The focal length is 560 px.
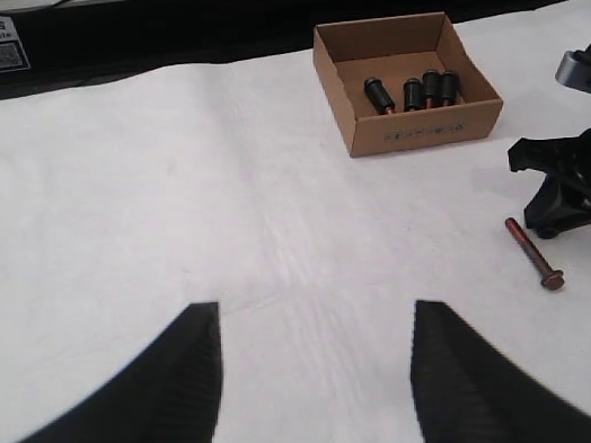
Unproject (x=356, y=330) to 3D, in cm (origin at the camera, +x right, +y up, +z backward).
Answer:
(5.0, -8.8, -45.4)

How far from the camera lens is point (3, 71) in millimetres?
618

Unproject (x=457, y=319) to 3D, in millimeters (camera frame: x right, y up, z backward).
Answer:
(31, -19, -107)

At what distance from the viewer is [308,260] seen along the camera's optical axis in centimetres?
49.0

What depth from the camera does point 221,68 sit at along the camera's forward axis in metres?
0.626

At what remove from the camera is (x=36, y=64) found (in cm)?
62.3

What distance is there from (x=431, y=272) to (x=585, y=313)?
13.0cm

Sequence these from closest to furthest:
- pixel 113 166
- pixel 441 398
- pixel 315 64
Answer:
1. pixel 441 398
2. pixel 113 166
3. pixel 315 64

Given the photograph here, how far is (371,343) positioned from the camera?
0.448m

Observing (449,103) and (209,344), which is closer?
(209,344)

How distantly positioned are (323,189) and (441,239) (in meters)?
0.119

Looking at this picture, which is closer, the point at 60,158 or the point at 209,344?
the point at 209,344

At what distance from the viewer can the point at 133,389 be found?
0.275 ft

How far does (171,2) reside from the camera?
2.004 feet

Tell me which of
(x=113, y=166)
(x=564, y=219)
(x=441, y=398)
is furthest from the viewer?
(x=113, y=166)

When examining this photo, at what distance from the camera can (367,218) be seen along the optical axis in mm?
516

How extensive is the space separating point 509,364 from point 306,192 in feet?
1.459

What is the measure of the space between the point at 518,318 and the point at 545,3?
0.500 metres

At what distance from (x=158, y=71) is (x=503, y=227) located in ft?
1.311

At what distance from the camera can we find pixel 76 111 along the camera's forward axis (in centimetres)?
58.2

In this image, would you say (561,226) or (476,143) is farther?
(476,143)

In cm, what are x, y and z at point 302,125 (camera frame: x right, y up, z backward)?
(0.8, 10.1, -58.0)

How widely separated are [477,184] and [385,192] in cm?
9.3
